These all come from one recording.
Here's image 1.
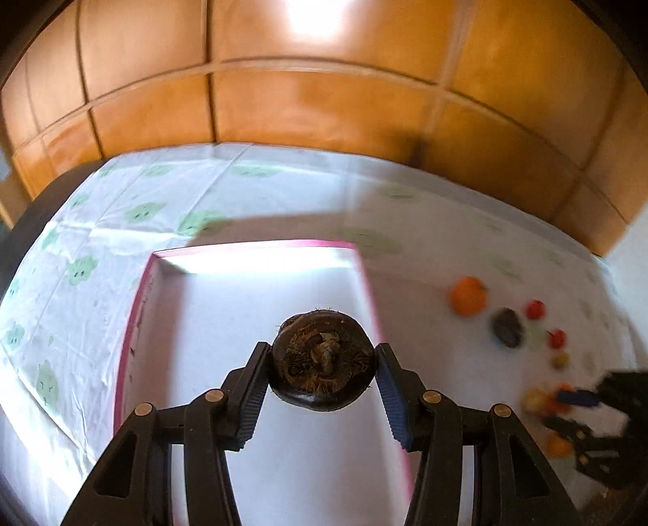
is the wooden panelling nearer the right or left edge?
left
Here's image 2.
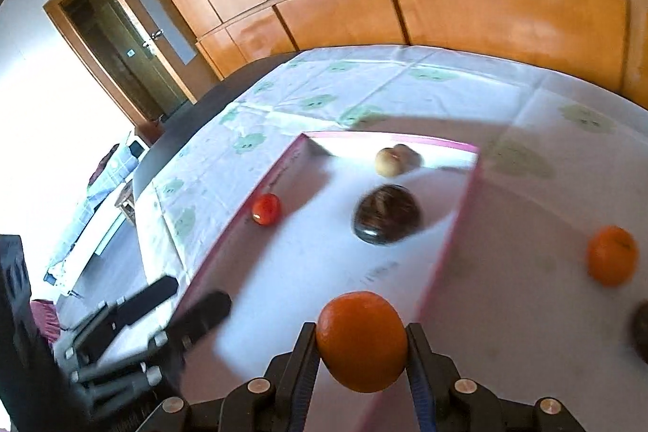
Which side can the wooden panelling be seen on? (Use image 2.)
right
